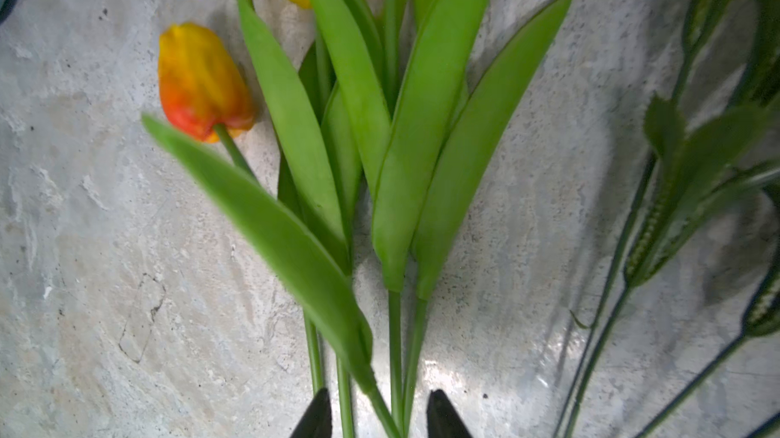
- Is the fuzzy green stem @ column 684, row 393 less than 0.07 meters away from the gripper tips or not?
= No.
